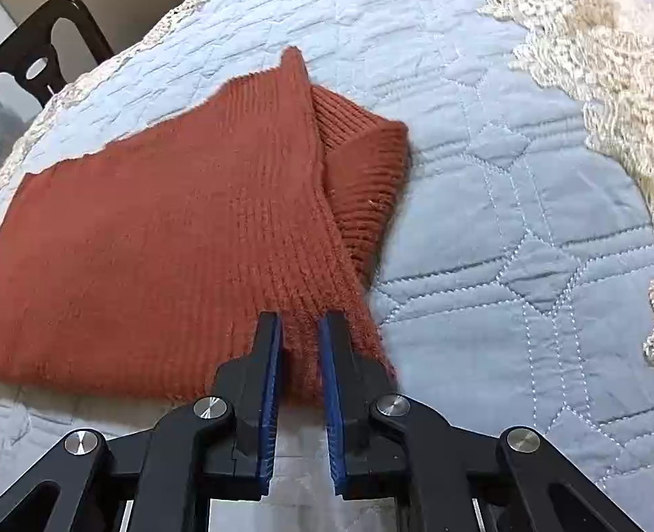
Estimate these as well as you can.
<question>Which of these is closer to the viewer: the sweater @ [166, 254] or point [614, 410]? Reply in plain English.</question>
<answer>Point [614, 410] is the nearer one.</answer>
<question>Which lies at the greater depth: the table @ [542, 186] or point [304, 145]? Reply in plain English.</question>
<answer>Looks like point [304, 145].</answer>
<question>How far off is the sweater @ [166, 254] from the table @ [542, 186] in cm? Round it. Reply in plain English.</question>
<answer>Roughly 15 centimeters.</answer>
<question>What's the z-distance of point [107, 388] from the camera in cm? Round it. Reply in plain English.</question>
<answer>Its depth is about 14 centimeters.</answer>
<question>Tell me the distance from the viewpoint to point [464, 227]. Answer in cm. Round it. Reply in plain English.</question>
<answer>15 centimeters from the camera.</answer>
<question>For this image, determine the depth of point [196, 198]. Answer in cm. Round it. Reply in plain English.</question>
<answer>It's about 18 centimeters away.</answer>
